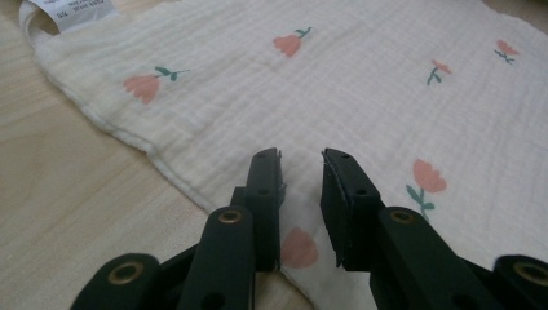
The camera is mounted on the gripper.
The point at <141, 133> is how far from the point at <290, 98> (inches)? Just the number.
2.8

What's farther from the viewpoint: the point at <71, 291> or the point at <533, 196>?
point at <533, 196>

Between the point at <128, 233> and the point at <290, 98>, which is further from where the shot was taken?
point at <290, 98>

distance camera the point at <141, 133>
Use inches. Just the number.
4.5

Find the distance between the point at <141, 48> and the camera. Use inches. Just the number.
5.4

